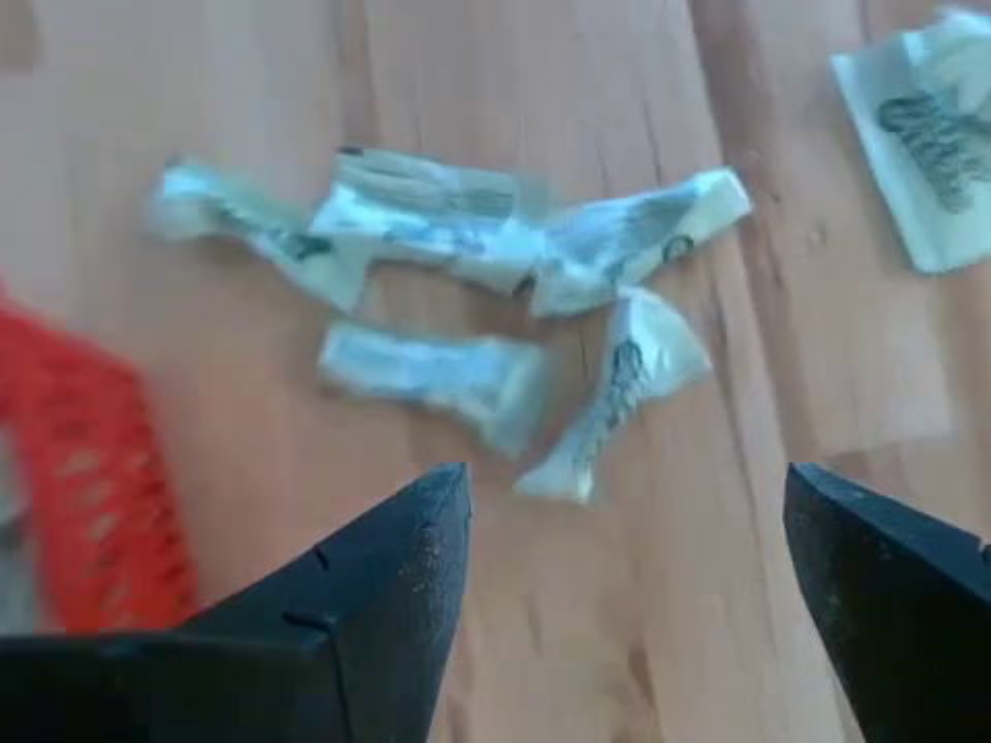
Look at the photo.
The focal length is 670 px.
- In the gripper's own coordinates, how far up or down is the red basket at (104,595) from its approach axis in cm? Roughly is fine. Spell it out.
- Three centimetres down.
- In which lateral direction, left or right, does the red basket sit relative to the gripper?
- Left.
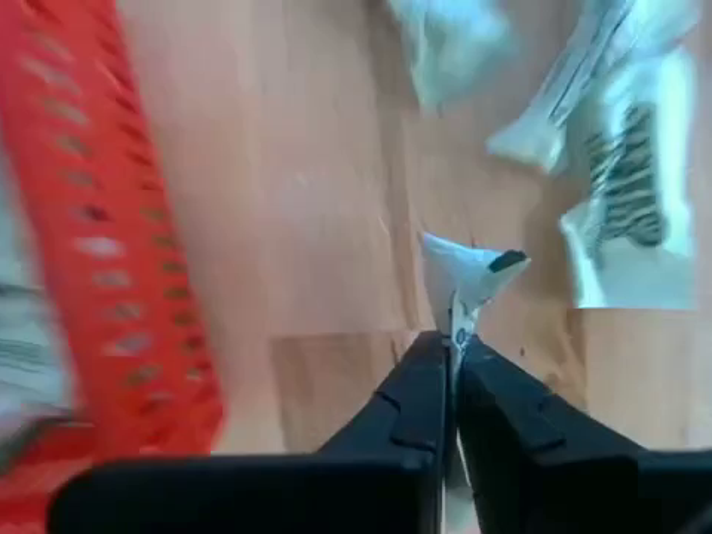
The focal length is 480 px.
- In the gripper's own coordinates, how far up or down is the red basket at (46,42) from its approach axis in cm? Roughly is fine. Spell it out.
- Six centimetres up.
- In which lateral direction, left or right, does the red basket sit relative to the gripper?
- Left.
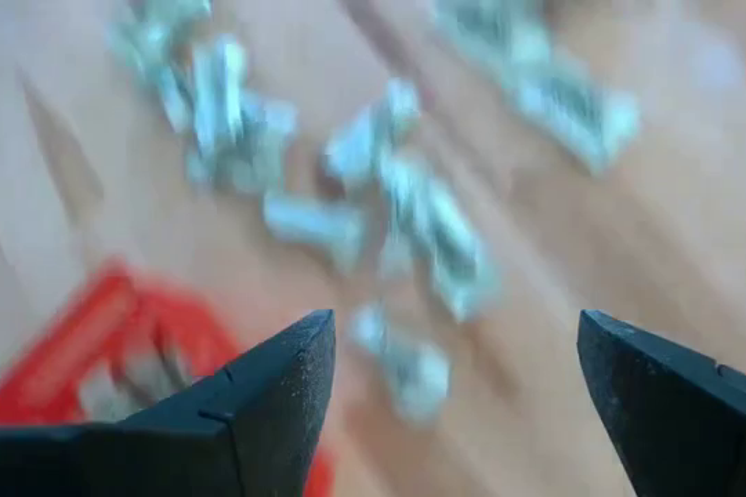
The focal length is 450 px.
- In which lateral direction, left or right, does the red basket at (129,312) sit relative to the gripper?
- Left.
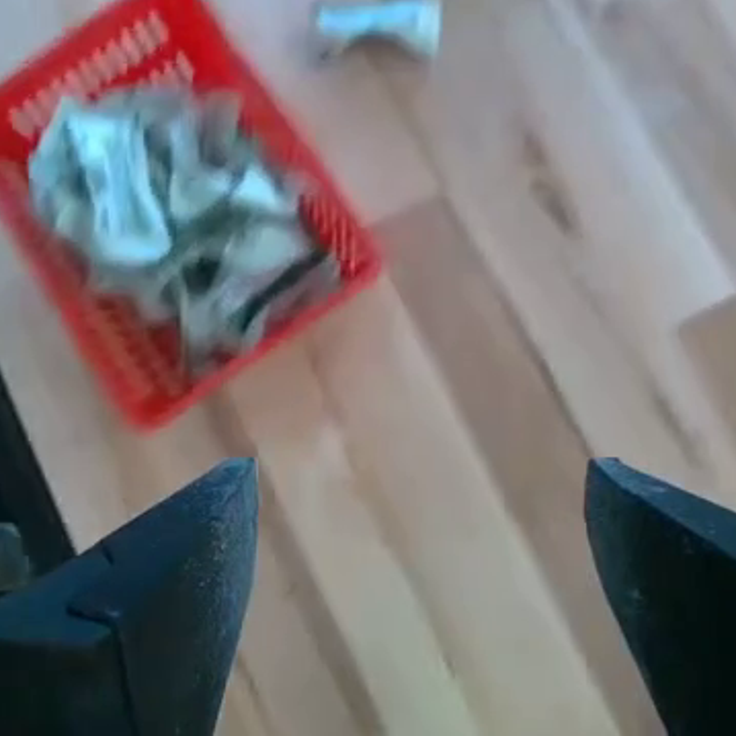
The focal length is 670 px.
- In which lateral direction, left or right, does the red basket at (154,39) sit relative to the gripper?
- Left.
